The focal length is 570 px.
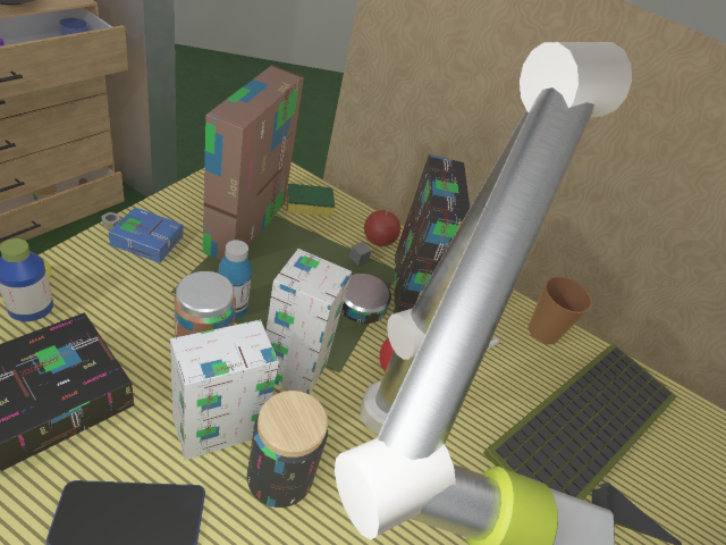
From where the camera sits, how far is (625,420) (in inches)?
33.88

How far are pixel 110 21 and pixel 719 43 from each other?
73.02 inches

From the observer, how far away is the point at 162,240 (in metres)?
0.913

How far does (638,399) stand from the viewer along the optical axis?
897mm

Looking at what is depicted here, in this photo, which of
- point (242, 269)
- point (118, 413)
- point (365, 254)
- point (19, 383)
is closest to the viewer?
point (19, 383)

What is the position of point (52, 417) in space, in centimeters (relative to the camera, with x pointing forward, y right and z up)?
(65.2, -34.3, -16.0)

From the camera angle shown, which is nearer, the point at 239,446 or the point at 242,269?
the point at 239,446

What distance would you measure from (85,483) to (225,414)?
0.166m

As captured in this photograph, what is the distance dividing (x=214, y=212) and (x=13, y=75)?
1175 millimetres

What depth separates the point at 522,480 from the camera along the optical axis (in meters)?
0.388

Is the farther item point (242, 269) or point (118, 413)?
point (242, 269)

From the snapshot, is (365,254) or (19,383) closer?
(19,383)

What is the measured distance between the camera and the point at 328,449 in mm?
748

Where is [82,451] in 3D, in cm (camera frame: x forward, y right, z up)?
(68.5, -32.6, -20.8)

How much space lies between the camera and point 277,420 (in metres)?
0.612

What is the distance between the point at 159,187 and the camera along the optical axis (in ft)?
7.900

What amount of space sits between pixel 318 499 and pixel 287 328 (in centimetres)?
20.9

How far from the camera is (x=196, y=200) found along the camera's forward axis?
104.0 cm

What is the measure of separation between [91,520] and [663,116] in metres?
1.120

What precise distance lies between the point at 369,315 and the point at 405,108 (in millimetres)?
665

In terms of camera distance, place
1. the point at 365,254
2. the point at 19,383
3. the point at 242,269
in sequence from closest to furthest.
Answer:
1. the point at 19,383
2. the point at 242,269
3. the point at 365,254

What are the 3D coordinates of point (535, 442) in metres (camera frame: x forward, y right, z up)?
(0.800, 0.244, -0.239)

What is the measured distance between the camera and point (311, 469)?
0.636 meters
